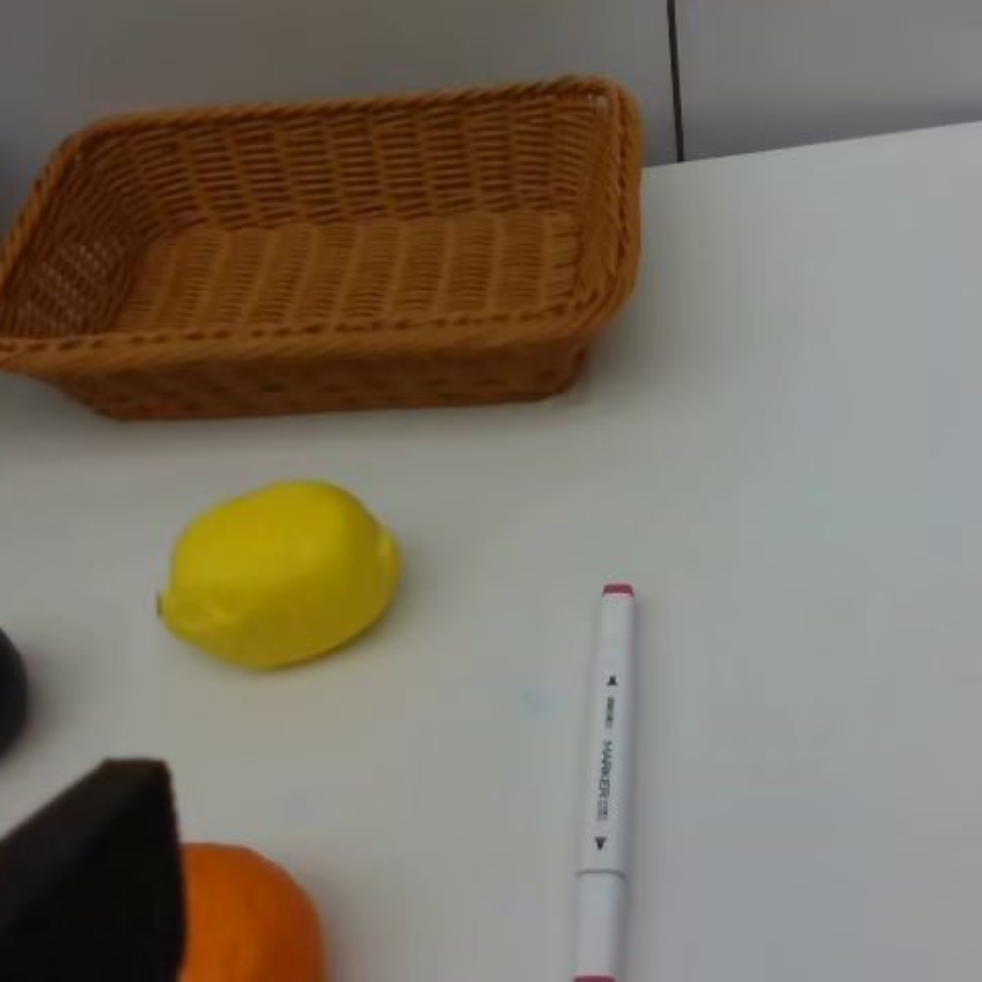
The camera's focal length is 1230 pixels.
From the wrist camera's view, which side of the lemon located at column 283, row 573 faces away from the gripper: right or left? left
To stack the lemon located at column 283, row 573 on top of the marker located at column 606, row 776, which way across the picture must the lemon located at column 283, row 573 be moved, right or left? right
